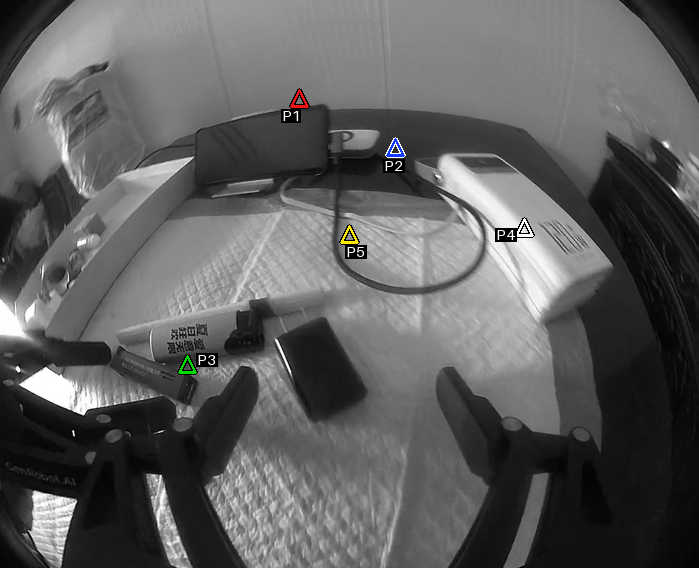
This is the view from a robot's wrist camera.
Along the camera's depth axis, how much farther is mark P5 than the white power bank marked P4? about 66 millimetres
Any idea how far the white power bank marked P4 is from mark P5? about 122 millimetres
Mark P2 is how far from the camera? about 295 millimetres
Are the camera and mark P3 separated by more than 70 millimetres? yes
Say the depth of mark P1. about 471 millimetres
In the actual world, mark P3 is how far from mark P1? about 579 millimetres
